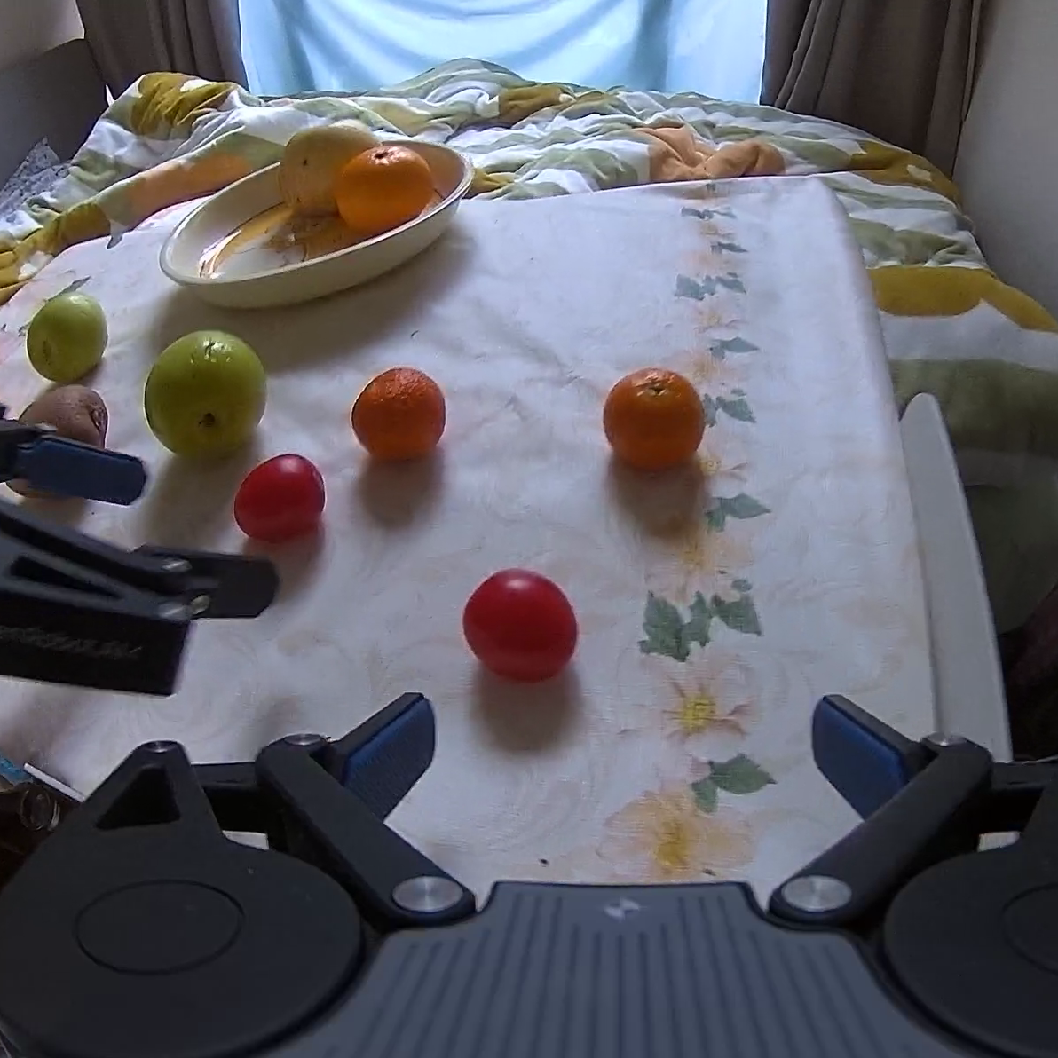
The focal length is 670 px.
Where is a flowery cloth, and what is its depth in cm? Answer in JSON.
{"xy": [740, 587], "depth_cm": 20.6}
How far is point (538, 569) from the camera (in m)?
0.211
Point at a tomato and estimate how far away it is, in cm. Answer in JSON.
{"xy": [518, 619], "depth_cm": 17.6}
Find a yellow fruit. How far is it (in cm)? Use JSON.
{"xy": [316, 153], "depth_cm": 31.8}
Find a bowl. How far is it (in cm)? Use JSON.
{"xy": [237, 250], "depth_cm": 33.8}
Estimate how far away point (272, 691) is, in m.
0.179
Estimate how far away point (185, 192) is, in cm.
75.9
